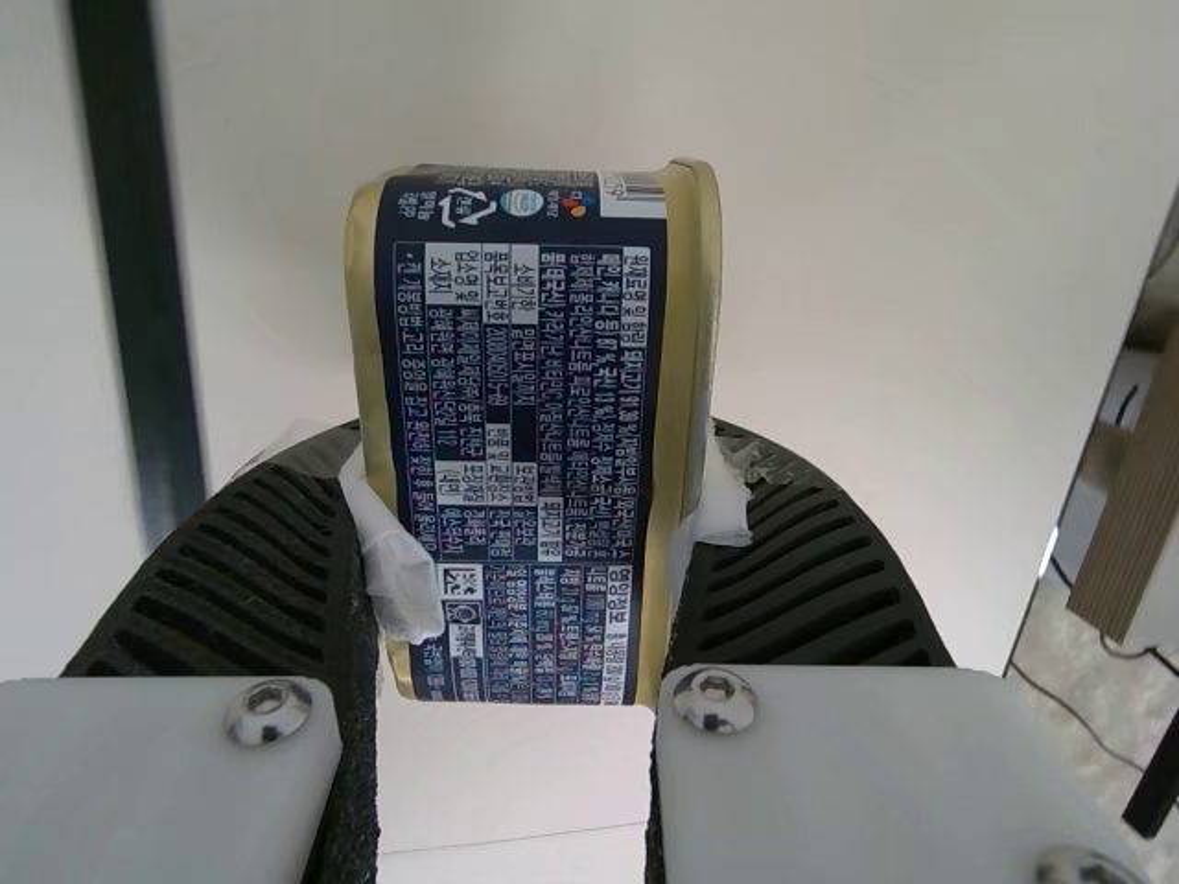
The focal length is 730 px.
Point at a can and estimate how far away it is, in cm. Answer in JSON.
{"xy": [535, 308], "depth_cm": 9.0}
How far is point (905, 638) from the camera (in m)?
0.080
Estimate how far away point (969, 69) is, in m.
0.203
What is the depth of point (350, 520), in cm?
9.6
